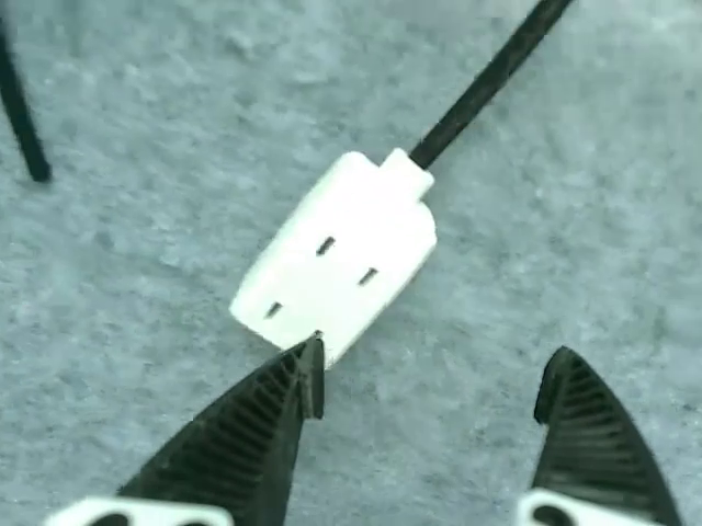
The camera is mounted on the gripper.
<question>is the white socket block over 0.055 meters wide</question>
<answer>no</answer>
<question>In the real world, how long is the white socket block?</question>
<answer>approximately 0.056 meters</answer>
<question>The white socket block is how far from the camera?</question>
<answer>approximately 0.114 meters</answer>
